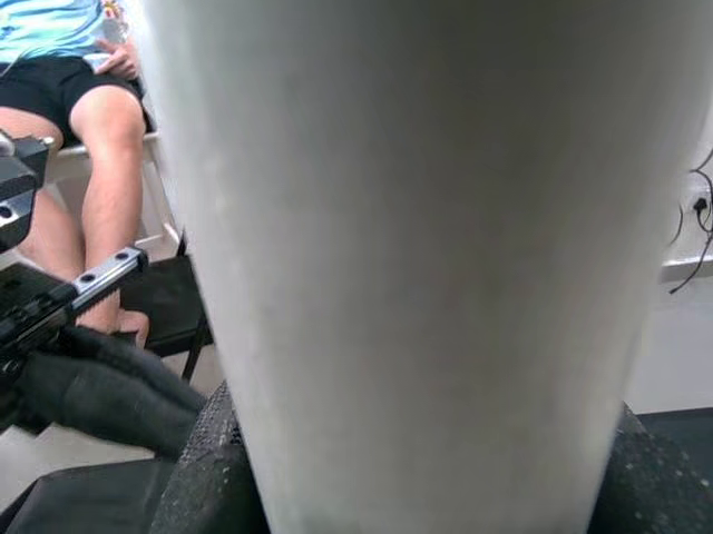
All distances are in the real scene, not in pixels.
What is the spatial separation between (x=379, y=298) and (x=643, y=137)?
3.1cm

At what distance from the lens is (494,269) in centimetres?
4.8

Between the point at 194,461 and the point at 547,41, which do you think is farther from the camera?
the point at 194,461

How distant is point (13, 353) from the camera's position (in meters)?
0.173

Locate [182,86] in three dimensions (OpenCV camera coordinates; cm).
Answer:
(-1.8, -1.8, 4.6)

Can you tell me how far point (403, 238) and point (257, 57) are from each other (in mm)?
22

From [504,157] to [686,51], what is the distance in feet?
0.065

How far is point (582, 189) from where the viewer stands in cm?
4.6

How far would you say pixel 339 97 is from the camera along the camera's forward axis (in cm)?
4.3

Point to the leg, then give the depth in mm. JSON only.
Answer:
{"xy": [425, 255], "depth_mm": 48}

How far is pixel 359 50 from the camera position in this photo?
0.135ft

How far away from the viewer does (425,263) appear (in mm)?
48

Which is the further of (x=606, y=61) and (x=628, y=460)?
(x=628, y=460)

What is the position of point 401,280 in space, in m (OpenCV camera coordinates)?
(0.004, 0.002, 0.049)

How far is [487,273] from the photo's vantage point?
0.048 meters

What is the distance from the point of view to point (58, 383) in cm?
16.7

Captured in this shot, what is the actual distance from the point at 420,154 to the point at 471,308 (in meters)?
0.018
